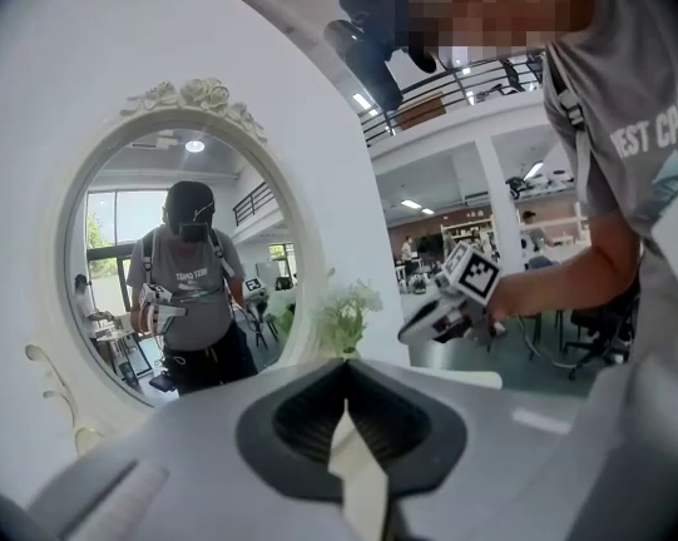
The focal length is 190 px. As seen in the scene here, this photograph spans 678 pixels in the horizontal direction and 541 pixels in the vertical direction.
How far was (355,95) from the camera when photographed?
409.9 cm

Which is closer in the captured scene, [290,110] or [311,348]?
[311,348]

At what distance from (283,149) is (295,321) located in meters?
0.46

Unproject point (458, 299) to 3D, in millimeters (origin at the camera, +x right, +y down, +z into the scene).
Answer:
(186, 47, 266)

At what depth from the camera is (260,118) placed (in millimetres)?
402

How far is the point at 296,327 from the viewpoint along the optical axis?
0.42 meters

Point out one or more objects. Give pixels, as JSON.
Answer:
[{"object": "oval mirror", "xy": [173, 269]}]

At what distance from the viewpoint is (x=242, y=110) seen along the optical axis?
0.33 meters

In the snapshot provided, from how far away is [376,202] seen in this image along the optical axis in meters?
0.99

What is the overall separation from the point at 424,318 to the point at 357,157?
0.88m

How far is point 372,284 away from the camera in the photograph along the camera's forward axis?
801 millimetres

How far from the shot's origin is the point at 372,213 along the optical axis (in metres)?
0.92

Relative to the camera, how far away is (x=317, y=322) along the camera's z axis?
1.334 ft

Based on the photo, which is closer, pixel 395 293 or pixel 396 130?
pixel 395 293

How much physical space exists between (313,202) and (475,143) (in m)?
2.70

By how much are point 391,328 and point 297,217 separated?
0.74 m

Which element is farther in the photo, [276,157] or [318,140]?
[318,140]

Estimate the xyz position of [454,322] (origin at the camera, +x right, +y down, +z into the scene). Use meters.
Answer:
(0.186, 0.085, 0.273)
